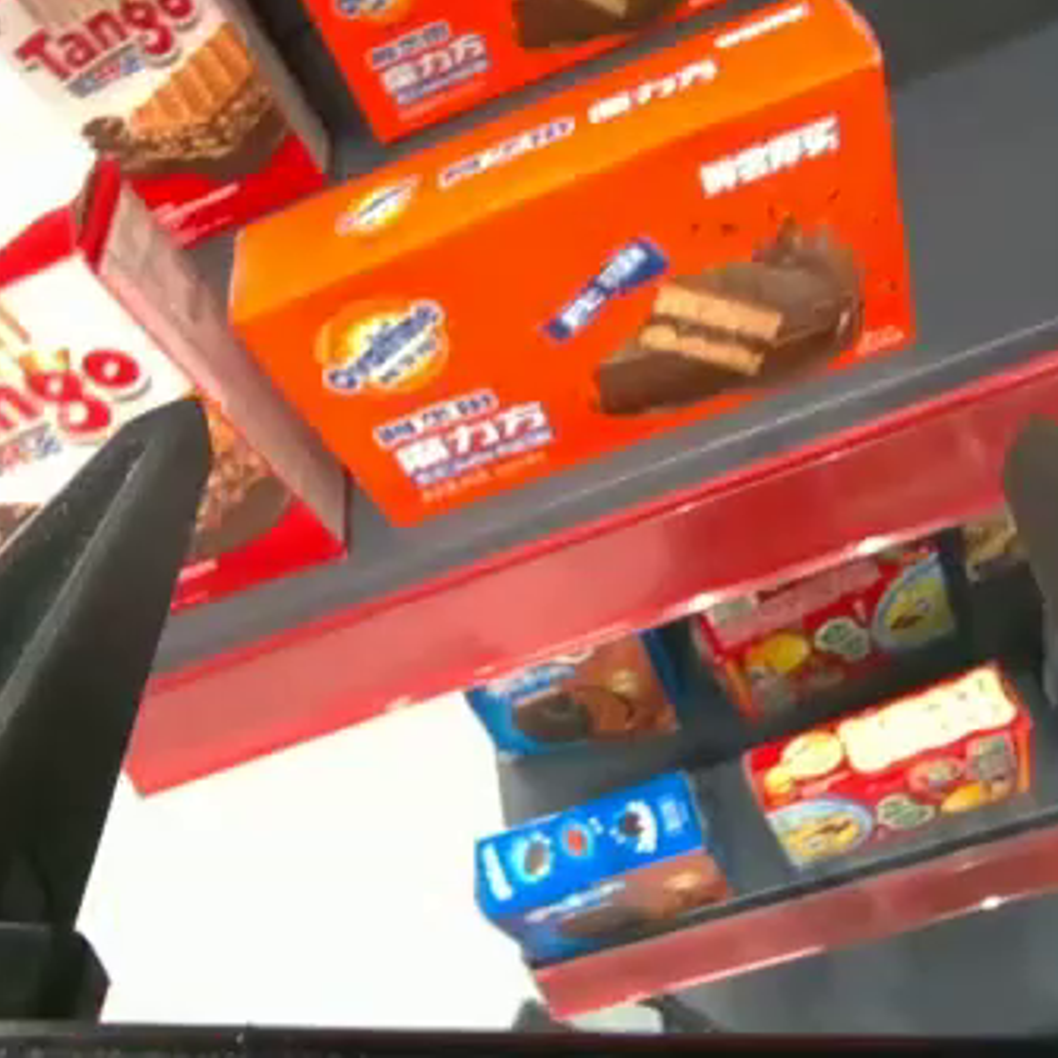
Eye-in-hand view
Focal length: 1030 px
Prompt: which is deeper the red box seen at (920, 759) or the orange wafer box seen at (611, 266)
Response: red box

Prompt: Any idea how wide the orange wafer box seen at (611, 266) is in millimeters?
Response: 112

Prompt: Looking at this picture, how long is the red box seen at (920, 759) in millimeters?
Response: 157

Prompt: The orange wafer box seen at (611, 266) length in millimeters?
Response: 185

